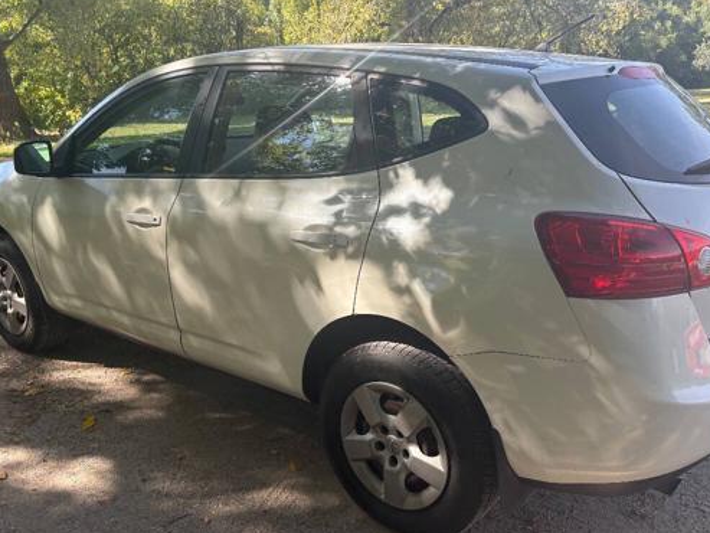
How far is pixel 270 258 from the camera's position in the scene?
120 inches

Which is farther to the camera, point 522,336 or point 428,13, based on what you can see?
point 428,13

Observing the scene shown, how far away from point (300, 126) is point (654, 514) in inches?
83.8

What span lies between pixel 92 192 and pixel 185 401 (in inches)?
46.8

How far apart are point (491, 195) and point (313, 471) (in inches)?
61.7

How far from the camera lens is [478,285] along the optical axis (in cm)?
248

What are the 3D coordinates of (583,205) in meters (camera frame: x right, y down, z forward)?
(0.71, -0.19, 2.37)

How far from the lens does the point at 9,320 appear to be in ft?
15.3

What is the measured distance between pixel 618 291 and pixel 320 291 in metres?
1.11

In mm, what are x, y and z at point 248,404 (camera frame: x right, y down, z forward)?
(-566, 731, 4042)

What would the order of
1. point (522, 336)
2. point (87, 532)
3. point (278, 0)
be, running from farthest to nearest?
point (278, 0)
point (87, 532)
point (522, 336)

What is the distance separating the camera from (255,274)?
3126mm

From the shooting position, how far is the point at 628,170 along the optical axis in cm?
245

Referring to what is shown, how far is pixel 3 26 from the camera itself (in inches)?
833

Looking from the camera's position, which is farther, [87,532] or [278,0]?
[278,0]

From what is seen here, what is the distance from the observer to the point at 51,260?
13.6 ft

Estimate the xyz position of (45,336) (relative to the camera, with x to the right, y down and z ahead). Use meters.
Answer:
(-1.84, 0.42, 4.54)

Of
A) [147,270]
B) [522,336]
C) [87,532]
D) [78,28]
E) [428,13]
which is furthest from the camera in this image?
[428,13]

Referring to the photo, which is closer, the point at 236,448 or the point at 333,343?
the point at 333,343

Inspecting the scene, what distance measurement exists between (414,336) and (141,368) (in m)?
2.38

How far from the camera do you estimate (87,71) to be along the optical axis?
24.7 meters

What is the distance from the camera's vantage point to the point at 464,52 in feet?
10.2

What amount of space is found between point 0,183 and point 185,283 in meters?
1.77
